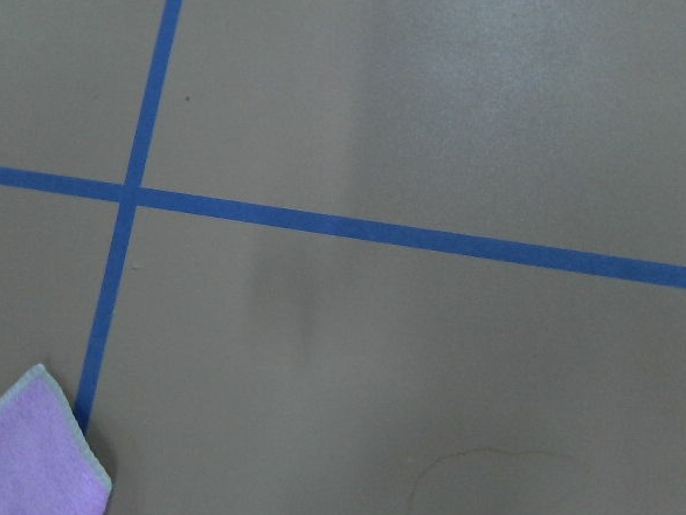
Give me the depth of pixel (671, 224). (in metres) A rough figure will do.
0.25 metres

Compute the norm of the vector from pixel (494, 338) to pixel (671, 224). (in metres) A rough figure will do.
0.10 metres

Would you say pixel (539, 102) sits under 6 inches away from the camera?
No

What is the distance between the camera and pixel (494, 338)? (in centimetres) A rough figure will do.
26 centimetres

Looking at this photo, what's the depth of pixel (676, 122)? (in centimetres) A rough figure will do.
25 centimetres

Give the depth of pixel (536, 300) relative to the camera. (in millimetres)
254 millimetres

